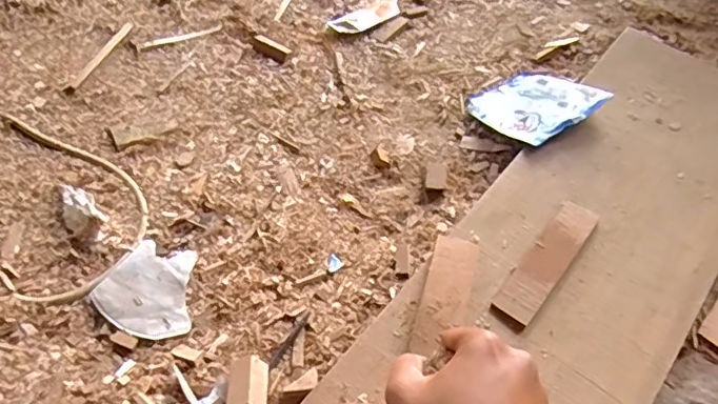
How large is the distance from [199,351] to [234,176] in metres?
0.25

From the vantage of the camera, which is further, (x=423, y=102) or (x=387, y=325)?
(x=423, y=102)

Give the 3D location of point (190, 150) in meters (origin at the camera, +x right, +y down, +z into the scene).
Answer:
(-0.241, -0.073, 0.837)

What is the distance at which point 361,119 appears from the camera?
2.960ft

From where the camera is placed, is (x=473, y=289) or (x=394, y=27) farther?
(x=394, y=27)

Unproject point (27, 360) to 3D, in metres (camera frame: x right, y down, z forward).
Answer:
(-0.366, 0.175, 0.649)

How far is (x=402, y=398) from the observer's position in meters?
0.35

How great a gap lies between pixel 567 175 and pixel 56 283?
2.163ft

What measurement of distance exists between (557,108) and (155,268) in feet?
1.94

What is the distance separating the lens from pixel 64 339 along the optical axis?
67.1cm

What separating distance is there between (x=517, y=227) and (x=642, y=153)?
0.766ft

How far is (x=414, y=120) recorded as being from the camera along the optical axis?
2.986 feet

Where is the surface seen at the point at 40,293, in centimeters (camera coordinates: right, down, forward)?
(-38.0, 10.9, 69.9)

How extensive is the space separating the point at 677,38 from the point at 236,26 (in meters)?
0.77

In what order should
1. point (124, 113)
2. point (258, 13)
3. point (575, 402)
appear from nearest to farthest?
point (575, 402)
point (124, 113)
point (258, 13)

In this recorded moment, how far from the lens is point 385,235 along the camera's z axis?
0.78m

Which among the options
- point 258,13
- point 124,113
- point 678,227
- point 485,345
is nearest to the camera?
point 485,345

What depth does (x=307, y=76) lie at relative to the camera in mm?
944

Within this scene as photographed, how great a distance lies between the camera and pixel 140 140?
2.743ft

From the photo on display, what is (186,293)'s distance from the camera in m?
0.71

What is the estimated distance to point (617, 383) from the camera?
62.1 cm

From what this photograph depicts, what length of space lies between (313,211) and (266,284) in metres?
0.13
